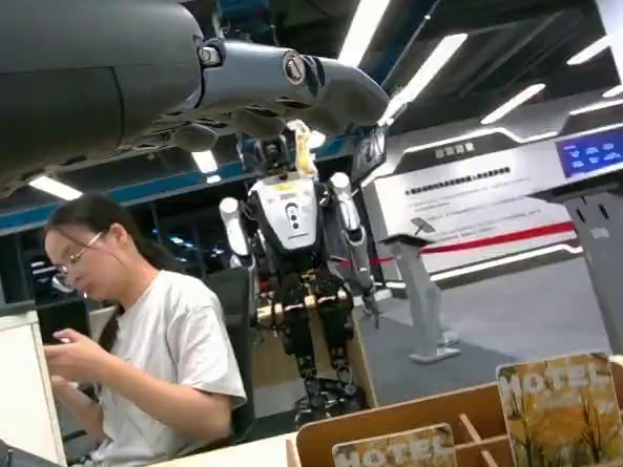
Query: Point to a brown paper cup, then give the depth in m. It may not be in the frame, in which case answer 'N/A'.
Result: N/A
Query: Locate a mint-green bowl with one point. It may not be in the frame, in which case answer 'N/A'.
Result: N/A
Query: Looking at this photo, what's the depth of the box at (487, 430)? Answer in a sentence. It may not be in the frame, in which case answer 'N/A'.
Result: Along the camera's viewing axis, the box at (487, 430) is 0.244 m out.
